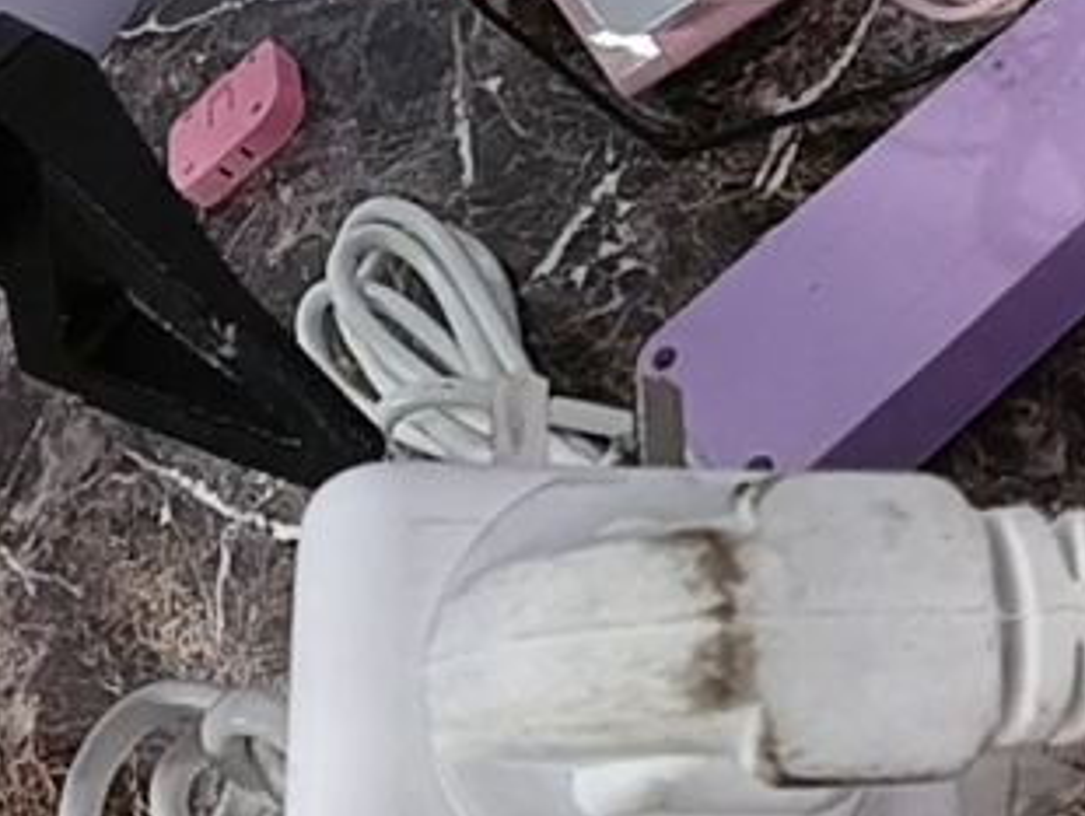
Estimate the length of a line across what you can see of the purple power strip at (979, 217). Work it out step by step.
True span ≈ 5.6 cm
Endpoints: (900, 125), (1074, 326)
Apparent span = √((1074 - 900)² + (326 - 125)²) = 266 px
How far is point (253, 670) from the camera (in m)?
0.344
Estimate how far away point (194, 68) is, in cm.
53.8
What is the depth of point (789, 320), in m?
0.240
